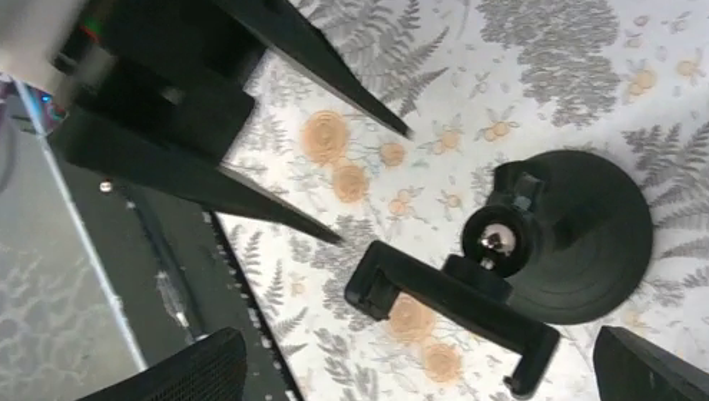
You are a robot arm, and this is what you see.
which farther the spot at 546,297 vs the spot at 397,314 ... spot at 397,314
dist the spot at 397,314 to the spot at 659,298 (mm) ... 180
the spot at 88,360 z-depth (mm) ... 574
